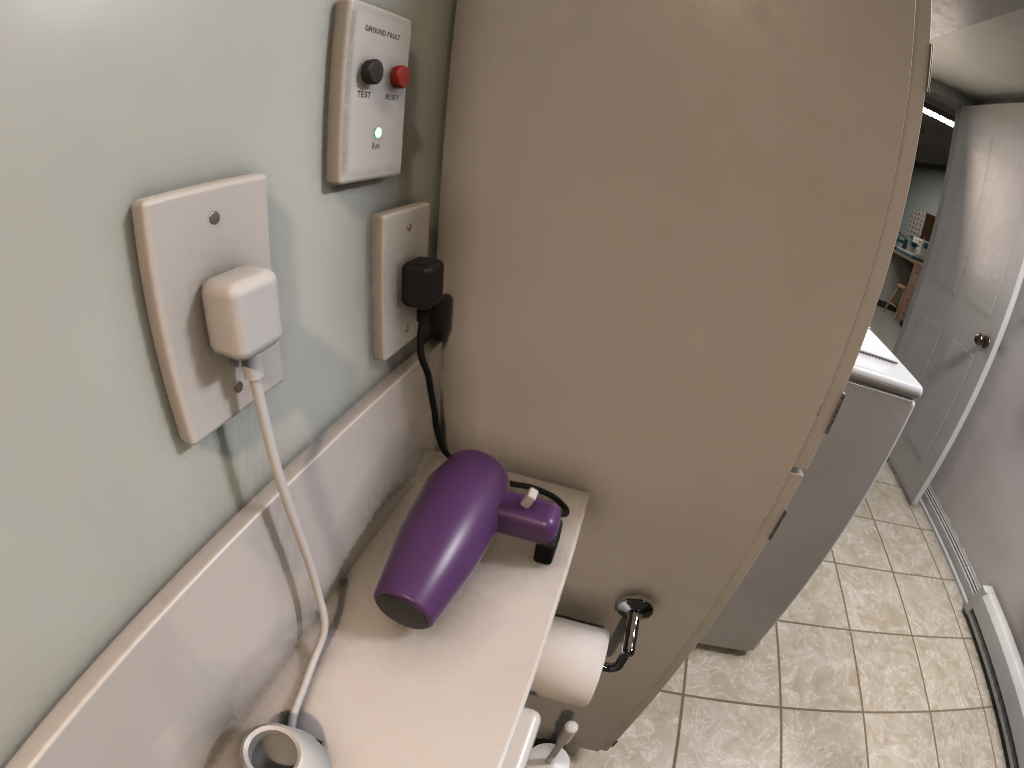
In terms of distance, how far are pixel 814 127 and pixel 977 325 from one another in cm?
219.0

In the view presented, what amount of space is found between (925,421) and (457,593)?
2.539m

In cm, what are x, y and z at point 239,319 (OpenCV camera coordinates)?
(-11.1, -2.6, 17.1)

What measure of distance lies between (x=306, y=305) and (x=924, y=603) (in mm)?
2153

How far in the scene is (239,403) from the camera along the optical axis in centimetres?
21.3

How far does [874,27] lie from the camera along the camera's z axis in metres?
0.215

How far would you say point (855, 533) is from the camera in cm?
156.6

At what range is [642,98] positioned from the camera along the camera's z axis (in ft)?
1.013

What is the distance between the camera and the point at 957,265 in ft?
5.213

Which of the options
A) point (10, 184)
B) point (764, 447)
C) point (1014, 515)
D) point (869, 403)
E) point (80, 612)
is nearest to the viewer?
point (10, 184)

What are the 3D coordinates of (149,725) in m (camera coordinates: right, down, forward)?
(-0.190, 0.179, 0.151)

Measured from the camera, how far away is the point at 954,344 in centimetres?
158.3

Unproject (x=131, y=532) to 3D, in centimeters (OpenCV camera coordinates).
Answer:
(-17.5, 6.8, 16.3)

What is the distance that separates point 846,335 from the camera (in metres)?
0.336

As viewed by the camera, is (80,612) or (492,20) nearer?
(80,612)

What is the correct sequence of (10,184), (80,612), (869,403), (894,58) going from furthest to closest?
(869,403), (894,58), (80,612), (10,184)

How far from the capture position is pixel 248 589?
0.774 ft

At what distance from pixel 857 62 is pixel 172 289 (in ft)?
1.501

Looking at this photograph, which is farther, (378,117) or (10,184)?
(378,117)

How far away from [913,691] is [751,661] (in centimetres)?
64.7

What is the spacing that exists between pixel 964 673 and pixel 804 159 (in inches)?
75.75

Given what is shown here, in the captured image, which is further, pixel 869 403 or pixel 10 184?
pixel 869 403

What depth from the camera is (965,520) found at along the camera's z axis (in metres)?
1.358
